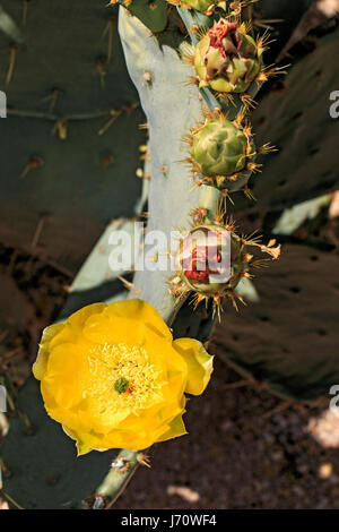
Could you estimate how far the yellow petal seen at <45, 350> is from the camera?
About 0.448 metres from the camera.
Let me know the depth of the spiny fruit seen at <215, 262>.
About 0.405 metres from the camera.
More than 1 metre between the camera and the flower petal seen at <140, 315>?
no
the yellow flower further than 1 metre from cam
no
State how much farther from the camera the point at <44, 111> is than the point at <224, 238>.
Depth difference is 0.214 metres.
Are the camera and the point at <313, 268> separated by more than 0.4 metres?
yes
Depth estimate for the point at <104, 294>, please.
0.609 metres.
